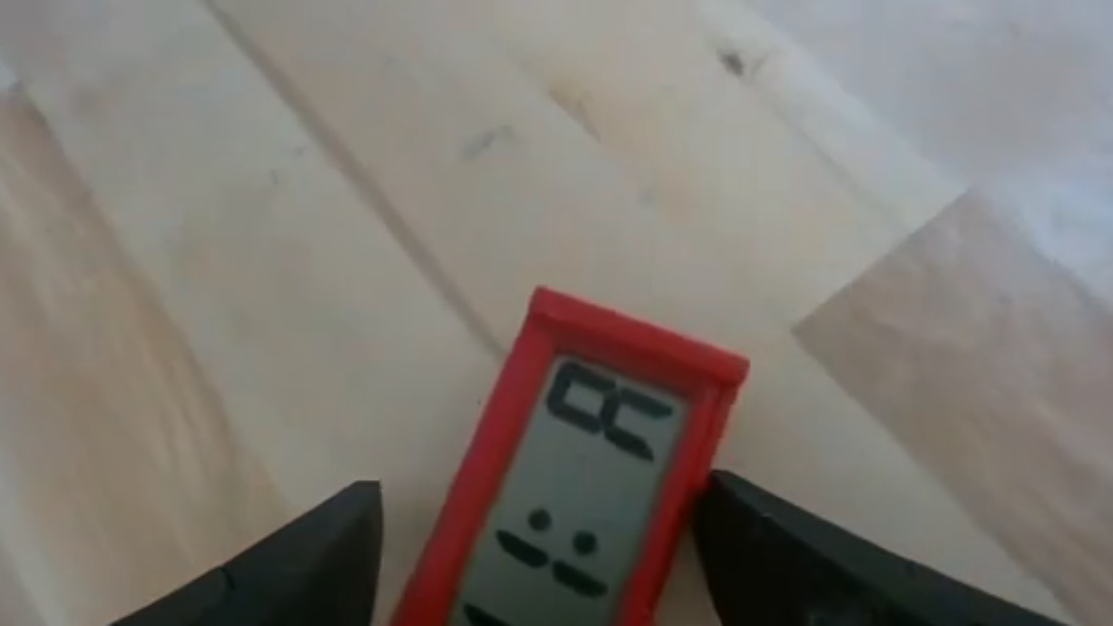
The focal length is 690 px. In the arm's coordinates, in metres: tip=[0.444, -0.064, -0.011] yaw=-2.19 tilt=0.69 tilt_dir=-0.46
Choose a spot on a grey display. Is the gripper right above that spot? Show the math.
Grey display: at (576, 517)
Going straight down, the gripper lands at: (548, 504)
Error right in the picture ≈ 0.005 m
Error up in the picture ≈ -0.003 m
Picture right, in the arm's axes = (cos(yaw), sin(yaw)) = (cos(-2.19), sin(-2.19)) = (-0.580, -0.814)
Picture up, in the arm's axes = (-sin(yaw), cos(yaw)) = (0.814, -0.580)
Move = error right × picture right + error up × picture up = 0.005 × (-0.580, -0.814) + (-0.003) × (0.814, -0.580) = (-0.005, -0.002) m
New position = tip + move = (0.444, -0.064) + (-0.005, -0.002) = (0.439, -0.066) m
Distance to move = √((-0.005)² + (-0.002)²) = 0.005 m
Lined up (within 0.02 m)? 0.005 < 0.02, so yes
